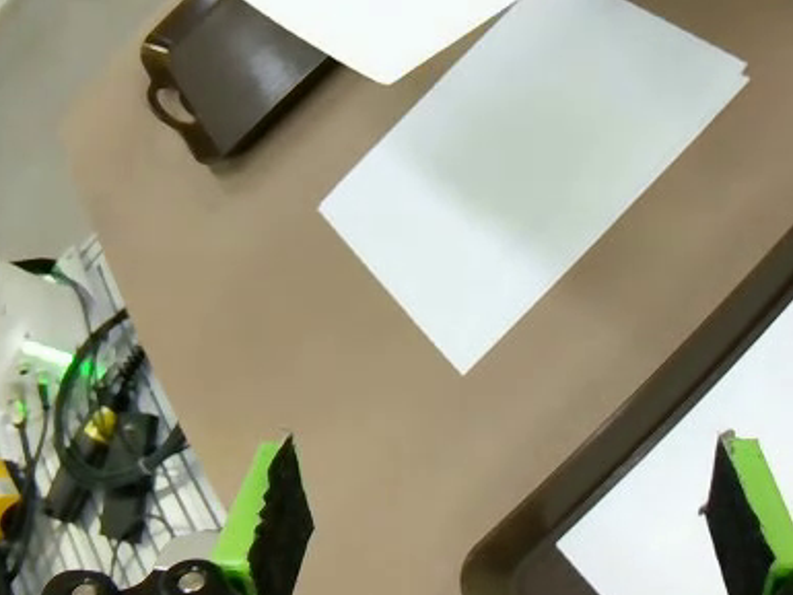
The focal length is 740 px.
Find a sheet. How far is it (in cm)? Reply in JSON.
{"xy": [571, 106], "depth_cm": 56.3}
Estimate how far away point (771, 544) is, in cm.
9.9
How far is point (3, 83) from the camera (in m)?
2.932
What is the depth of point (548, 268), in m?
0.509
